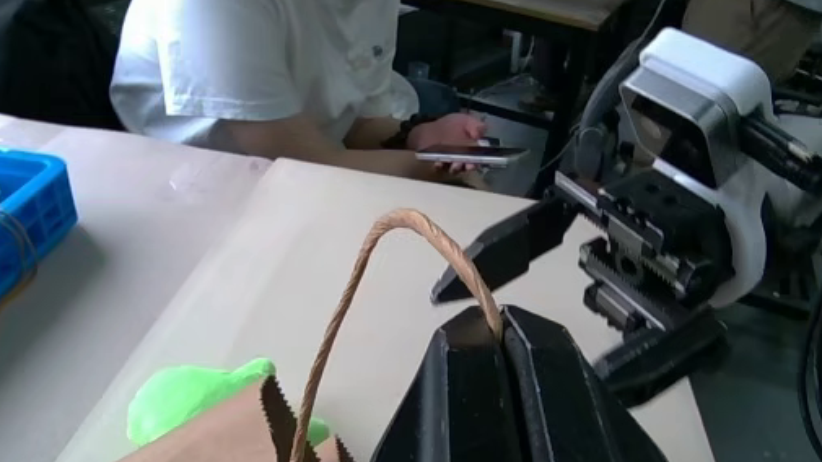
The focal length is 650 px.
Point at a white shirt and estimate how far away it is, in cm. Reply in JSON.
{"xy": [240, 30], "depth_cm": 72.2}
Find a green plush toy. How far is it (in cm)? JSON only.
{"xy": [174, 396], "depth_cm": 30.1}
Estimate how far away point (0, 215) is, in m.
0.392
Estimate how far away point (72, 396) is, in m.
0.363
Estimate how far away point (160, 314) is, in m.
0.429
